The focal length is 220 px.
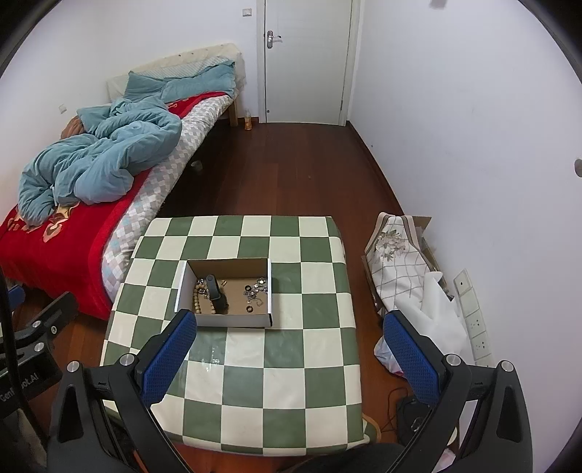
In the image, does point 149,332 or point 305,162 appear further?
point 305,162

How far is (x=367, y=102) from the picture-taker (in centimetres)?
155.3

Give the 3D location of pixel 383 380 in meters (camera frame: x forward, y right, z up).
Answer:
(0.722, 0.374, -0.527)

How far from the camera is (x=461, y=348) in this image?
21.10 inches

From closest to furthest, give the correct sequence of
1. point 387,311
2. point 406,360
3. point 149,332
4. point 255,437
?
point 406,360 → point 255,437 → point 149,332 → point 387,311

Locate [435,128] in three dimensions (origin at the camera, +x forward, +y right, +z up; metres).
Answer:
(0.790, 0.694, 0.565)

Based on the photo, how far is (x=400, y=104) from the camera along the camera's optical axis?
1051mm

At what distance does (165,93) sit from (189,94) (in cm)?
31.8

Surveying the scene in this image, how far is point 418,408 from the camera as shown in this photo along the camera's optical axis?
1.993 ft

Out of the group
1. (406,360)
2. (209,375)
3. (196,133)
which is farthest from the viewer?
(196,133)

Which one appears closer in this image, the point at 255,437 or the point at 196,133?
the point at 255,437

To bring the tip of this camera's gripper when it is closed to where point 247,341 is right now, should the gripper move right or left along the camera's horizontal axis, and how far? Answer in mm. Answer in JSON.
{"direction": "left", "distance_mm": 84}

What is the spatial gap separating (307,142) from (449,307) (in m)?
1.742

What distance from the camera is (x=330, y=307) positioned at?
462 mm

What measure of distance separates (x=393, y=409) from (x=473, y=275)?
59.7 centimetres

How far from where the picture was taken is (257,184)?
1.444 meters

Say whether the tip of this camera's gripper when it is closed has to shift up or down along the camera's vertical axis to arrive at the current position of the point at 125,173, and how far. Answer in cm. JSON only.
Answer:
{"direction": "up", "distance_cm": 28.3}

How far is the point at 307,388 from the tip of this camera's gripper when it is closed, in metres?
0.320

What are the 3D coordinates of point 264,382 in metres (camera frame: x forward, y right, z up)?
(0.361, -0.046, -0.250)

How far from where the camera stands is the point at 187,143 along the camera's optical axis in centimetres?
96.2

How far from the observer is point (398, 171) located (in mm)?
1227

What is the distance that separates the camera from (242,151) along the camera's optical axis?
1736mm

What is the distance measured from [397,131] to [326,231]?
1.065 m

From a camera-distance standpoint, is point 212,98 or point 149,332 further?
point 212,98

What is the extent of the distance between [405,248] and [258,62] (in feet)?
6.860

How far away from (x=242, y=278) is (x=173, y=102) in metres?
1.806

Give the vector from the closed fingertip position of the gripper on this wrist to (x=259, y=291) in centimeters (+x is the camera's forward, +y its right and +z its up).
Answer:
(34.9, -6.7, -5.9)
